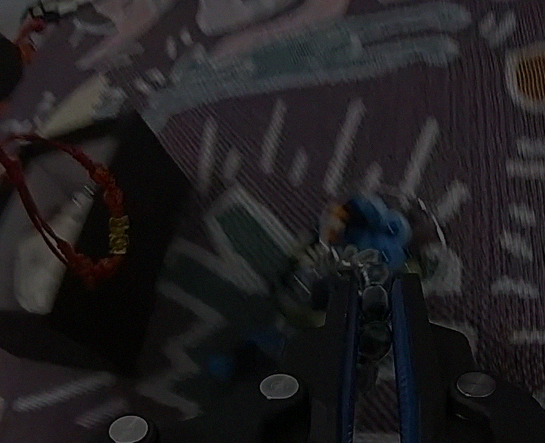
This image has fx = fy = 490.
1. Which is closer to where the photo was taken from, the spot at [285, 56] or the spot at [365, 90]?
the spot at [365, 90]
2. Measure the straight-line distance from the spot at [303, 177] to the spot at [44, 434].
191 mm
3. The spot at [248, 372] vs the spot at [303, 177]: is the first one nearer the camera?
yes
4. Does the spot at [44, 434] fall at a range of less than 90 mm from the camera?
no
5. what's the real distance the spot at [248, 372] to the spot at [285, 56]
217 mm
